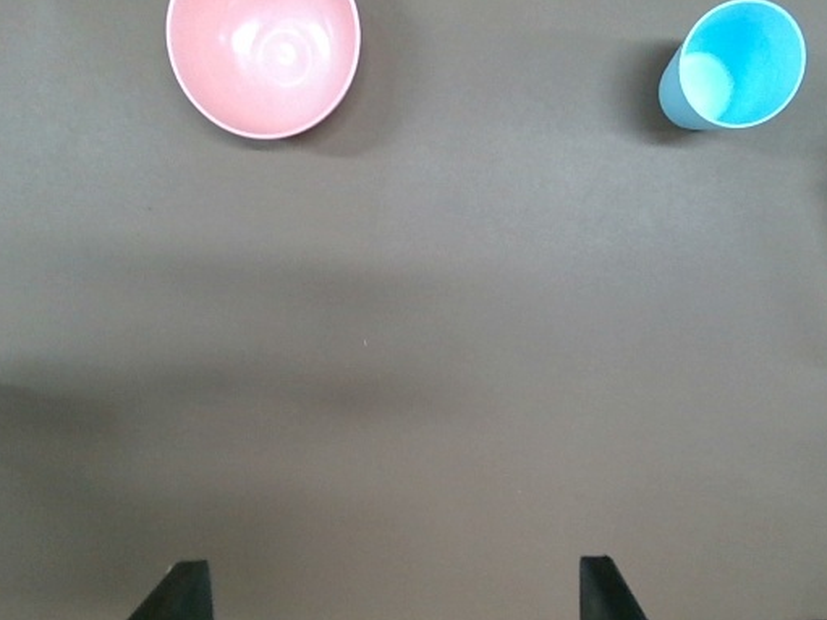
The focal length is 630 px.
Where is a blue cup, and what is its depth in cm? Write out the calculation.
Location: (735, 72)
Edges: (732, 0), (732, 128)
Apparent size = 128 - 0 = 128 px
Actual size ≈ 8.3 cm
Depth = focal length × actual size / apparent size = 630 × 8.3 / 128 = 40.9 cm
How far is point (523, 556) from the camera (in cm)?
53.8
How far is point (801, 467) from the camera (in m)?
0.511
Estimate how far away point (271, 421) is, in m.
0.527
